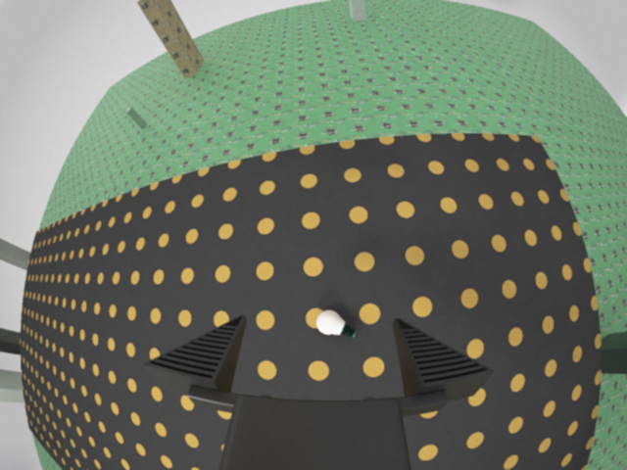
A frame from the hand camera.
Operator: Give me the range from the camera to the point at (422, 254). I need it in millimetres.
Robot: 259 millimetres
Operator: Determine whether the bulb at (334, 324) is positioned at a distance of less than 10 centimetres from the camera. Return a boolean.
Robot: false
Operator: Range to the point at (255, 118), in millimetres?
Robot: 1682 millimetres
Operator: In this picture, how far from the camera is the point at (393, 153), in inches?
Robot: 12 inches
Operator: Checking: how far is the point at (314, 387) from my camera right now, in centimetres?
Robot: 23 centimetres
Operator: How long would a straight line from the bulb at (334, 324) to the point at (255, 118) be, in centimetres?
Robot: 180 centimetres
